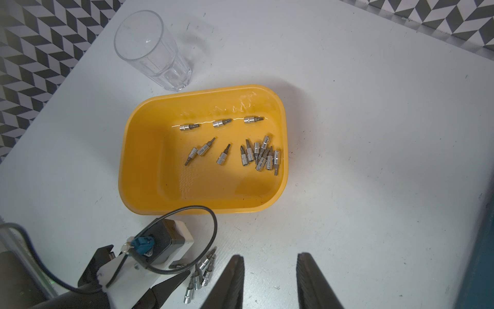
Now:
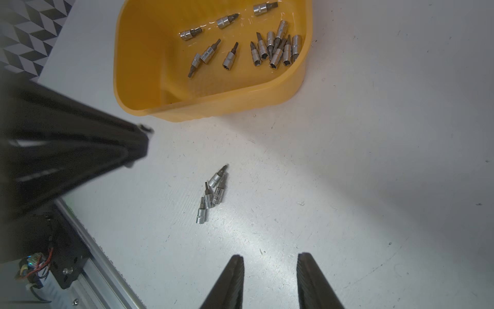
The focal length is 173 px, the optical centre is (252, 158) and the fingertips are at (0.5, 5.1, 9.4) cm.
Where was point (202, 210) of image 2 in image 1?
[190, 290]
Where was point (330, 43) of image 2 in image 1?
[301, 157]
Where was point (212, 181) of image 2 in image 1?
[201, 264]
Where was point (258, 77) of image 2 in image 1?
[246, 176]
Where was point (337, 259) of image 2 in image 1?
out of view
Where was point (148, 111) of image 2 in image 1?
[150, 213]
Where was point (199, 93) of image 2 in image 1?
[194, 182]
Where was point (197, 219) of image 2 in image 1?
[185, 298]
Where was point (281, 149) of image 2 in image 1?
[262, 238]
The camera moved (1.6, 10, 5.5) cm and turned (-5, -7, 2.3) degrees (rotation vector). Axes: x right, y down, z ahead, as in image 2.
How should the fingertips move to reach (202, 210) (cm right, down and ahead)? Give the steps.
Same point in image 1: (190, 290)
Lens distortion: small, but non-square pixels can throw off triangulation
Estimated depth ≈ 22.6 cm
Right of the camera ≈ -6.6 cm
Down from the camera ≈ 6.3 cm
From the fingertips = (right, down, depth) - fingertips = (-6.6, 6.3, 22.6) - (0.5, 5.1, 9.4) = (-7.1, 1.2, 13.2) cm
Would the fingertips close on that exact spot? no
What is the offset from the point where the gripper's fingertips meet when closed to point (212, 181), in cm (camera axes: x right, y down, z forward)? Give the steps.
Same point in image 1: (201, 264)
Lens distortion: small, but non-square pixels can throw off triangulation
Estimated depth ≈ 22.4 cm
Right of the camera ≈ -5.2 cm
Down from the camera ≈ 2.8 cm
From the fingertips = (right, down, depth) - fingertips = (-5.2, 2.8, 22.4) - (0.5, 5.1, 9.4) = (-5.7, -2.3, 13.0) cm
Would the fingertips close on that exact spot? no
